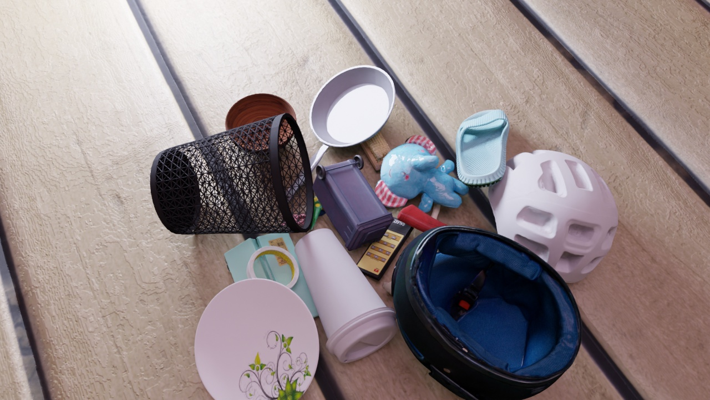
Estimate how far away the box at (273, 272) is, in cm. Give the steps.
Opposite edges: (284, 233), (313, 317)
Physical size across the view: about 16.6 cm
Apparent size = sqrt((313 - 284)^2 + (317 - 233)^2) = 89 px
Focal length: about 510 px
Depth = focal length * physical size / apparent size = 510 * 16.6 / 89 = 95.1 cm
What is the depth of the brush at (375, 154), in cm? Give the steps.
Opposite edges: (362, 142), (379, 170)
Physical size across the view: about 7.1 cm
Apparent size = sqrt((379 - 362)^2 + (170 - 142)^2) = 33 px
Depth = focal length * physical size / apparent size = 510 * 7.1 / 33 = 109.7 cm
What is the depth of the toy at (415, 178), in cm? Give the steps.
Opposite edges: (374, 188), (468, 188)
Physical size across the view: about 18.6 cm
Apparent size = 468 - 374 = 94 px
Depth = focal length * physical size / apparent size = 510 * 18.6 / 94 = 100.9 cm
